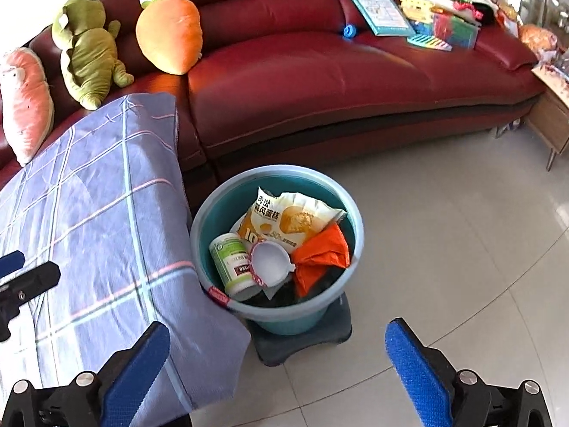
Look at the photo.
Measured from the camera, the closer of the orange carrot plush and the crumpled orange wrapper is the crumpled orange wrapper.
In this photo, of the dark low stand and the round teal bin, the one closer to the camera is the round teal bin.
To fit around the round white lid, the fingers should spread 5.4 cm.
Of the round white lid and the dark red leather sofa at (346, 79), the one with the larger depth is the dark red leather sofa.
